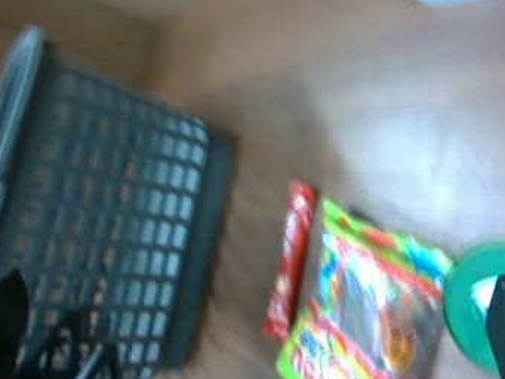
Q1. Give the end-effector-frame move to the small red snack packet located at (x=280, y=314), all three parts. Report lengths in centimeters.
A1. right 2.1 cm, down 30.2 cm and forward 28.1 cm

